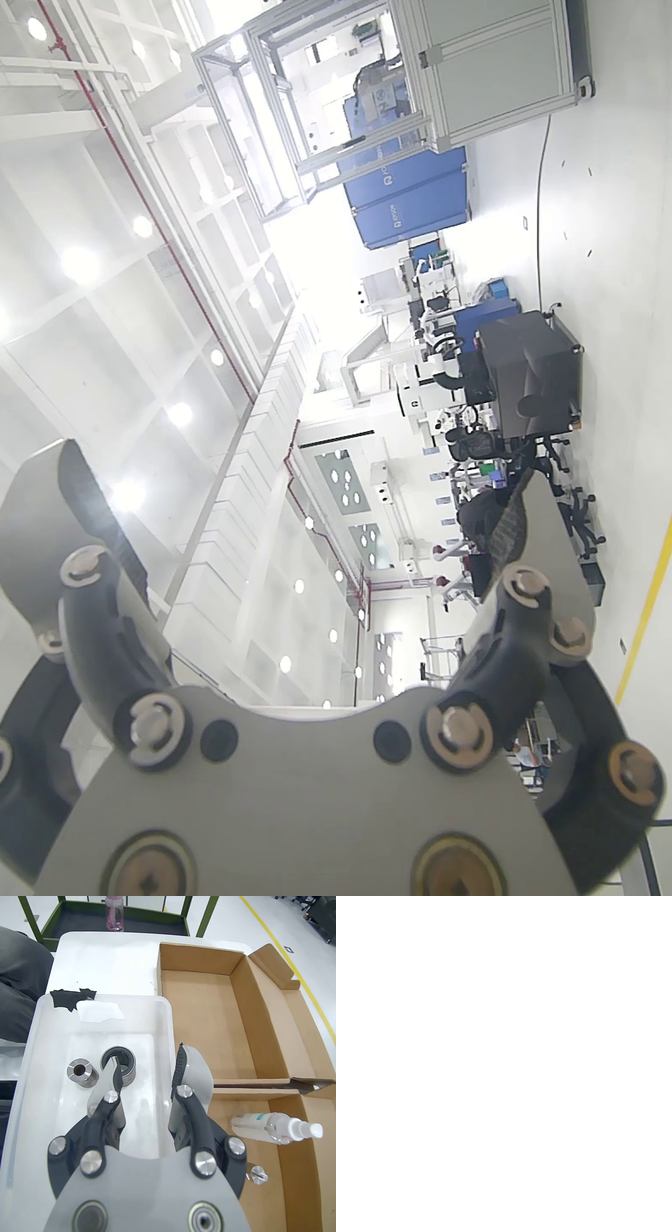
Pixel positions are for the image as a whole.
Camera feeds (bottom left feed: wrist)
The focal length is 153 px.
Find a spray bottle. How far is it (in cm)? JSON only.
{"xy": [268, 1126], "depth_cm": 19.2}
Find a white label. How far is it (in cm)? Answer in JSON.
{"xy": [100, 1012], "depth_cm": 26.0}
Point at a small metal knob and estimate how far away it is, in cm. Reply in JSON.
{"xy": [258, 1175], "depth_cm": 20.8}
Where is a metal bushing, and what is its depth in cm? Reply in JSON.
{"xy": [82, 1073], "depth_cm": 24.7}
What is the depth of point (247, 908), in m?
2.02
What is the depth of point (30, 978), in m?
0.51
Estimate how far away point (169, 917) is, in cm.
78.3
